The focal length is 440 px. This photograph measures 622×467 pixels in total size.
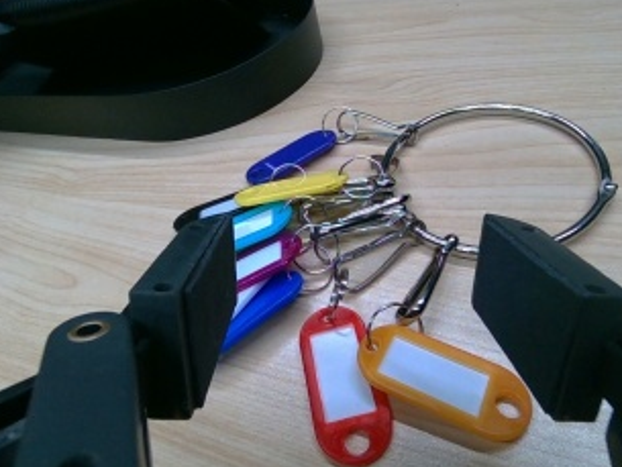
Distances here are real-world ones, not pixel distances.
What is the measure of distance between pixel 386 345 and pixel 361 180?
7.4 centimetres

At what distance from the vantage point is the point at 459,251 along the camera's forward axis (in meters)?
0.15

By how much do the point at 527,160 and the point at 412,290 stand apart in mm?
80

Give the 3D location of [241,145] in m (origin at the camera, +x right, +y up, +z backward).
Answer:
(-0.035, 0.045, -0.228)

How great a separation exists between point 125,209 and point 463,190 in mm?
154

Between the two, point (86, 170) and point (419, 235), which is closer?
point (419, 235)

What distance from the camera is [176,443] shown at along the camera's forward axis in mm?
131

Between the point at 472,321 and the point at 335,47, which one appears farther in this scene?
the point at 335,47

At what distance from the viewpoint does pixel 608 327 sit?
0.216 ft

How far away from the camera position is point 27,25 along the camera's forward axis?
263mm

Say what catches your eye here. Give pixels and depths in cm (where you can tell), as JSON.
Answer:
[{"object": "orange tag", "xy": [443, 378], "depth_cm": 12.0}, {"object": "key ring", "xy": [500, 109]}]

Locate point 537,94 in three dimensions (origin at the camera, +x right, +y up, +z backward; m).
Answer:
(0.106, 0.065, -0.204)

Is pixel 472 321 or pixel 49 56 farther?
pixel 49 56

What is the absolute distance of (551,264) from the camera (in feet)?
0.24

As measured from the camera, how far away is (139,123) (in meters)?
0.24

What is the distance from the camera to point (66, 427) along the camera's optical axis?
0.05 meters

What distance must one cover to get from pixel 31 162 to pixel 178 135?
0.10 meters

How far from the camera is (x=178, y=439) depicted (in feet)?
0.43
